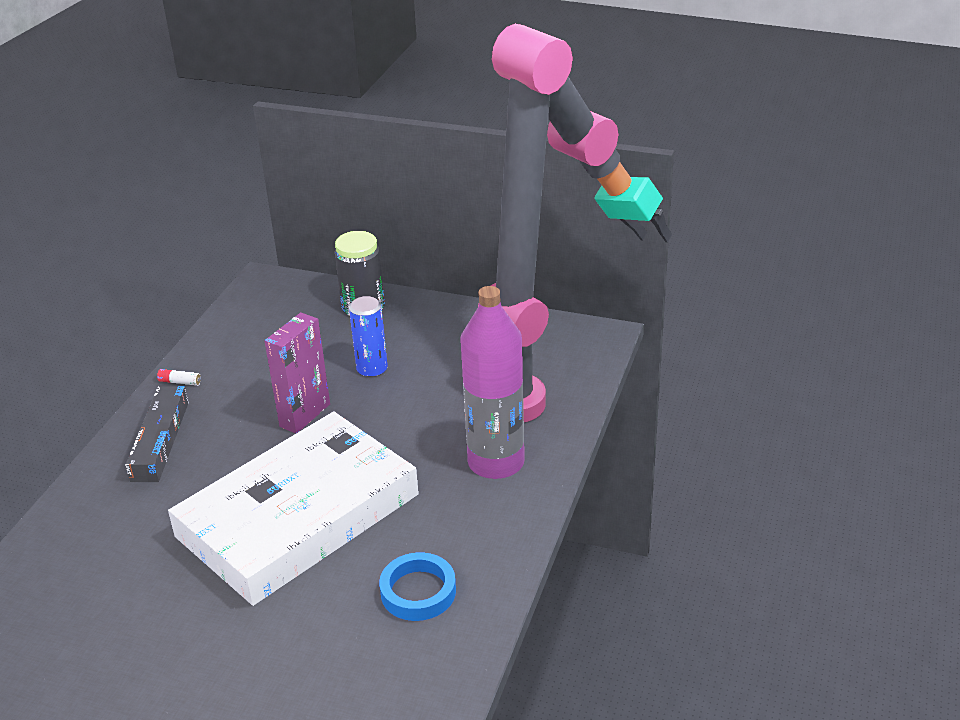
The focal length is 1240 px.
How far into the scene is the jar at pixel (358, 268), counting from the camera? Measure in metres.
2.17 m
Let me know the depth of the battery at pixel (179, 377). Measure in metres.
2.09 m
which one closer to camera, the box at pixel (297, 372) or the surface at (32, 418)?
The box at pixel (297, 372)
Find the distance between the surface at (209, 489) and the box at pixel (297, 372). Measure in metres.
0.24 m
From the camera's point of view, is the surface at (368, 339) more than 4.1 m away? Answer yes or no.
No
